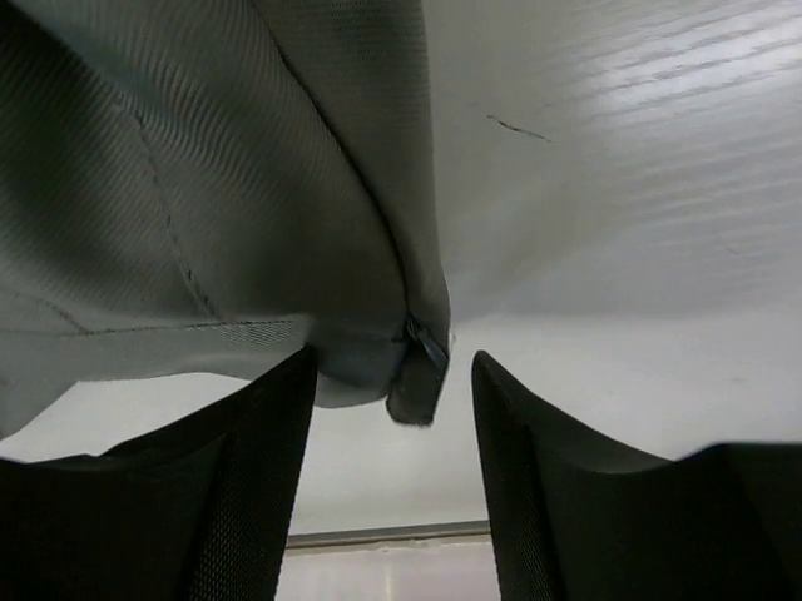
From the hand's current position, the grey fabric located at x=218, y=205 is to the left.
